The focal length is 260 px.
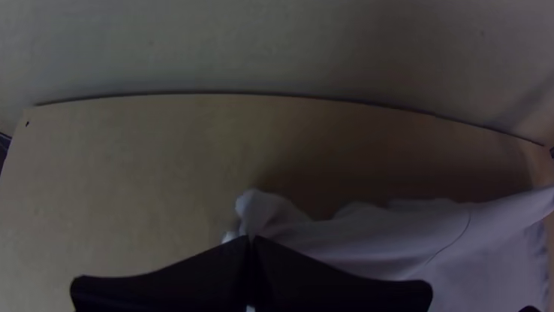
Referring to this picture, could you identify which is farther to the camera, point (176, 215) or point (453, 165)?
point (453, 165)

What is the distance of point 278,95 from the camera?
319 millimetres

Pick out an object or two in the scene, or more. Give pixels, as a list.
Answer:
- shirt (372, 246)

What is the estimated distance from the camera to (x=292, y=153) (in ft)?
0.902

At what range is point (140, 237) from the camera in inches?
8.04

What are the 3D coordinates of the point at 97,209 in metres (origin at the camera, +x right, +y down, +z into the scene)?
(-0.176, 0.051, 0.208)

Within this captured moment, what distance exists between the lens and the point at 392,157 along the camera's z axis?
300mm

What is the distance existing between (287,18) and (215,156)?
0.156 m

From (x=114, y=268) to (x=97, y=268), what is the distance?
0.79 inches

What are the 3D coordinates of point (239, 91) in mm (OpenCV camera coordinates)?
(-44, -79, 306)

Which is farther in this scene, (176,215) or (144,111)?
(144,111)

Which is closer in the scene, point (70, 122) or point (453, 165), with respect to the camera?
point (70, 122)

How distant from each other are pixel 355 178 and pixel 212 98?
0.187 metres

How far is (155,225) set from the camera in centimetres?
21.3

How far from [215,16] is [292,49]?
0.087 meters

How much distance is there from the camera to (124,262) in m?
0.189

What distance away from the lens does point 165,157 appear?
0.817ft

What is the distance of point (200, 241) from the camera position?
0.699ft
